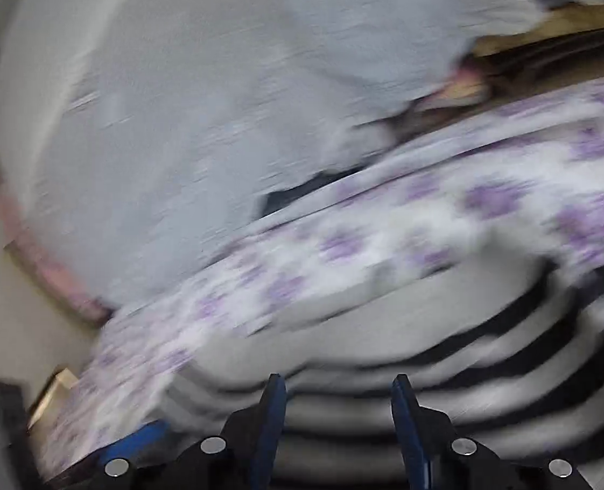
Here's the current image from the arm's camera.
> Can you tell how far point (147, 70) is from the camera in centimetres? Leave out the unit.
54.0
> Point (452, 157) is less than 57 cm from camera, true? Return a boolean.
True
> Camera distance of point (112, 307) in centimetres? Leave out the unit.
110.9
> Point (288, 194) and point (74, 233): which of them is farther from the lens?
point (74, 233)
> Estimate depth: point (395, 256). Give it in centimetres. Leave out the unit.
27.0
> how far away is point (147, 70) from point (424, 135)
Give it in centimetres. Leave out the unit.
52.6
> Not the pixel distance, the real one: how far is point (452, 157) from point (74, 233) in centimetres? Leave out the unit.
104.8
